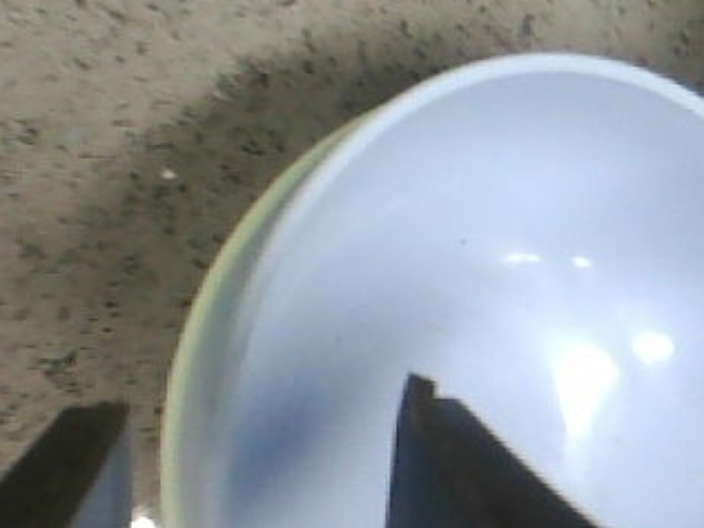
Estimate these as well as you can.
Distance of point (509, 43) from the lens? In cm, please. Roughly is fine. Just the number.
25
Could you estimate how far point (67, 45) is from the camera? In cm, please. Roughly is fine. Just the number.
23
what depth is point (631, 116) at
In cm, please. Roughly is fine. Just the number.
19
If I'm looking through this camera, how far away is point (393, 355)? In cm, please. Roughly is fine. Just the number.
24
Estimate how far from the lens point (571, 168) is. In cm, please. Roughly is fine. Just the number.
21
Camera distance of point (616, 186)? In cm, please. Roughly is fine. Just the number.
21
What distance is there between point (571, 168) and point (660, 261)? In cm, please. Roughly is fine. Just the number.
3
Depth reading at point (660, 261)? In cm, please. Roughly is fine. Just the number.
23
